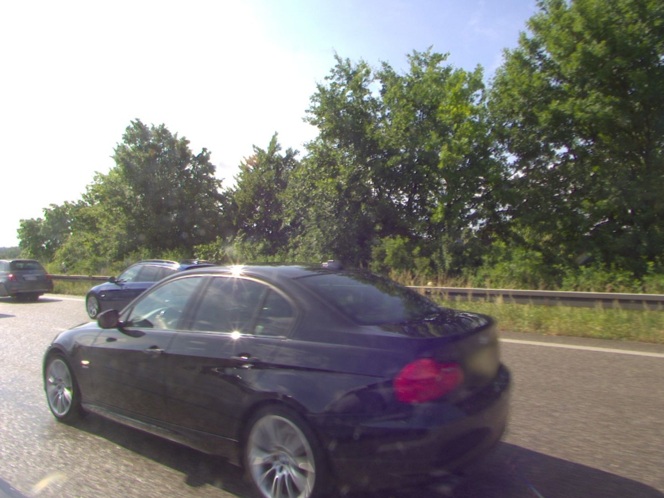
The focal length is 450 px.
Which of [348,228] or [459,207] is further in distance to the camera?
[348,228]

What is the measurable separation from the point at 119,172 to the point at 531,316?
21799mm

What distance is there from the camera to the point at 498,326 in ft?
31.0

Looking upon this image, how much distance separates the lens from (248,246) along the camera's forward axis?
68.9 feet

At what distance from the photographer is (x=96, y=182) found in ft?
94.0

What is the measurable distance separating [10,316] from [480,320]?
11.5m

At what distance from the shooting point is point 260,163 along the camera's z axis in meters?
23.5

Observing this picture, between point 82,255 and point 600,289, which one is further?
point 82,255

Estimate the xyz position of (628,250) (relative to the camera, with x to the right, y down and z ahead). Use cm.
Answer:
(849, 4, 1288)

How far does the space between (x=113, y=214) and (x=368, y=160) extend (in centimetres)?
1618

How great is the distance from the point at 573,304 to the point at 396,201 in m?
10.0

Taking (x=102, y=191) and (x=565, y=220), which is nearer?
(x=565, y=220)

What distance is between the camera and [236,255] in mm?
18973

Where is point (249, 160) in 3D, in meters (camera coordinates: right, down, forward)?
(-4.29, -4.39, 23.47)

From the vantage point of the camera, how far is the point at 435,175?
15197mm

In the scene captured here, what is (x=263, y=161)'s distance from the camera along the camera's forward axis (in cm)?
2449

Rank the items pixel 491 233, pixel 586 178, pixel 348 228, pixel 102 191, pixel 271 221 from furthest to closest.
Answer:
pixel 102 191 → pixel 271 221 → pixel 491 233 → pixel 348 228 → pixel 586 178

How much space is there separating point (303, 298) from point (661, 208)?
1234 cm

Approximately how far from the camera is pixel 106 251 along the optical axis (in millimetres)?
26997

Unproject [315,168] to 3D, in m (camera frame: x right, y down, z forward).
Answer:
(-0.67, -3.13, 18.45)

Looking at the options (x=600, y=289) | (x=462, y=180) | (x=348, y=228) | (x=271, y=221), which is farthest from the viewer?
(x=271, y=221)

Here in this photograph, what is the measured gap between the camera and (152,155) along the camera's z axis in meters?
24.1

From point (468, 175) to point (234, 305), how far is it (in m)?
13.2
